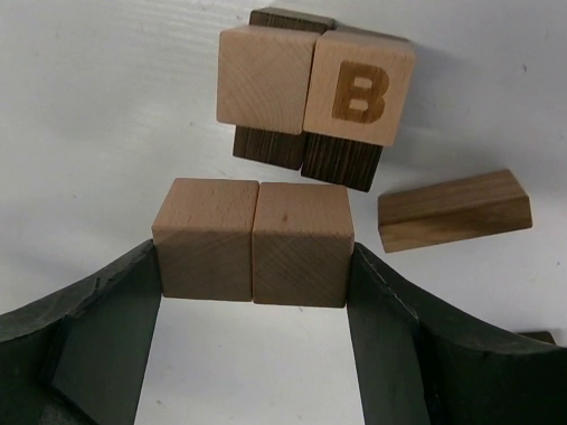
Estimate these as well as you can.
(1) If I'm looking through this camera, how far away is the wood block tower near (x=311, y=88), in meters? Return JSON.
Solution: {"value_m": 0.139}
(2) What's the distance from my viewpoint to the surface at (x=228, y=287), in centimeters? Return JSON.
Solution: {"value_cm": 14.3}
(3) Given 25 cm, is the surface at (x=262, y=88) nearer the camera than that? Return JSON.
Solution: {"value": true}
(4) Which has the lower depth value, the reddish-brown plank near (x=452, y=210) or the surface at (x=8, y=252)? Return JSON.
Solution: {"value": "reddish-brown plank near (x=452, y=210)"}
